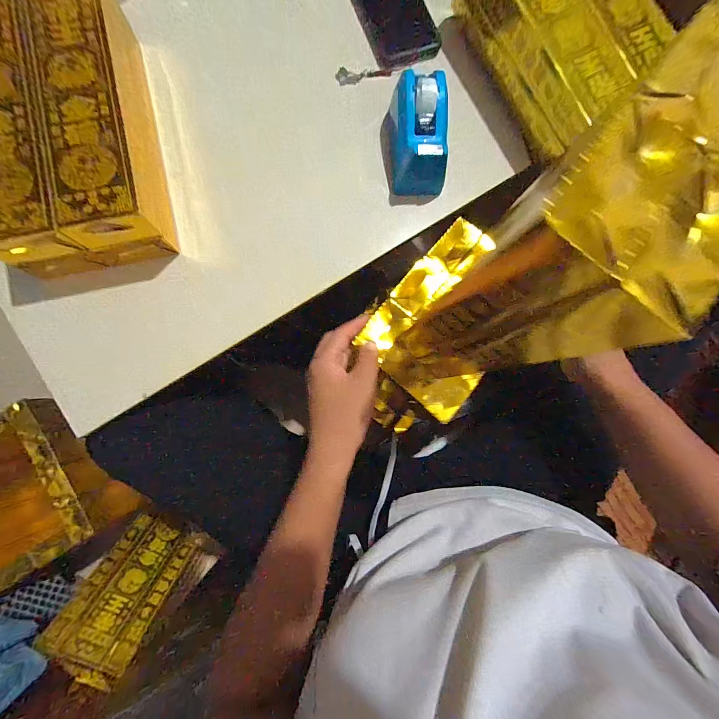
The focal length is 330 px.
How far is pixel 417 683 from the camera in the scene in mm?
181

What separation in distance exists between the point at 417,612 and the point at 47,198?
43.3cm

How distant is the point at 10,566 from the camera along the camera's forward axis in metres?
0.616

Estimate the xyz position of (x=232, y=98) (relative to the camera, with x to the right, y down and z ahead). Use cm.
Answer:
(-14.8, -30.4, 38.3)

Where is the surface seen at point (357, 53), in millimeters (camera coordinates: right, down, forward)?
(-2, -363, 391)

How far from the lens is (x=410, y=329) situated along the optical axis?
0.367m

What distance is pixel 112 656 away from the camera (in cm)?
50.1

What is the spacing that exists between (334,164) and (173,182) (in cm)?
17.9

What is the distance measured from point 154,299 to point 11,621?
0.708m

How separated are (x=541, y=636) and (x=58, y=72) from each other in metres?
0.562

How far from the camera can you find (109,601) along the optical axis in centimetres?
54.8

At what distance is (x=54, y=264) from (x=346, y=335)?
29.5 cm

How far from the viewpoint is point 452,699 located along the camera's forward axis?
0.167 metres

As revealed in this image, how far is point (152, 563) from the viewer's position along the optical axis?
606 mm

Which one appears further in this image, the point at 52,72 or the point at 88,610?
the point at 88,610

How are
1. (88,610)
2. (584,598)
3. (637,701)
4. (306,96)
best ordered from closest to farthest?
(637,701) < (584,598) < (306,96) < (88,610)

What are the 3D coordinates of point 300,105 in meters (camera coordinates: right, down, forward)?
(-0.070, -0.299, 0.388)

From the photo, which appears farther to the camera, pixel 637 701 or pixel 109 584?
pixel 109 584

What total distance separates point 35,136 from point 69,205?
0.230 feet

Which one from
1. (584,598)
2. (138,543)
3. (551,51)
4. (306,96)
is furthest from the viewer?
(138,543)

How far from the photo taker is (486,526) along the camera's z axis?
0.958ft

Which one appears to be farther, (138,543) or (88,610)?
(138,543)

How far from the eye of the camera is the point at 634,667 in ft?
0.559
